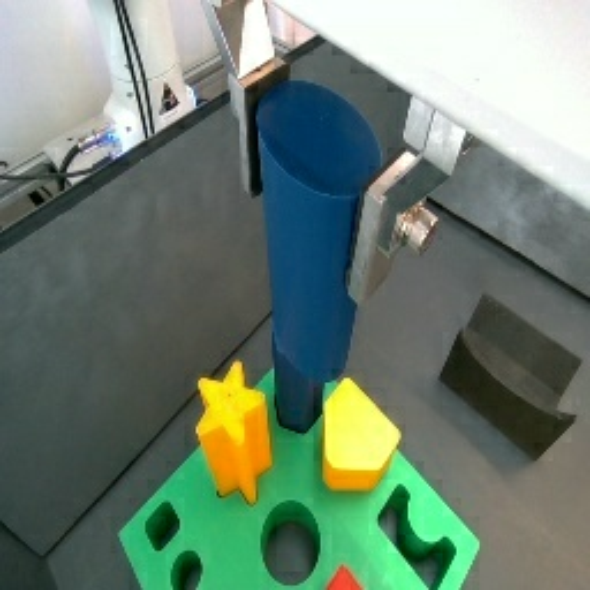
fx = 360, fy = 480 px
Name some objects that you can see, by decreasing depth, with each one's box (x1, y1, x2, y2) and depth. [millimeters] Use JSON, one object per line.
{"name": "black curved block", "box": [440, 295, 581, 459], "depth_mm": 452}
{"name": "green shape sorter board", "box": [120, 371, 479, 590], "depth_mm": 326}
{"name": "yellow pentagon block", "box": [323, 378, 401, 491], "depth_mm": 308}
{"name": "yellow star block", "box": [196, 362, 272, 505], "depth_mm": 264}

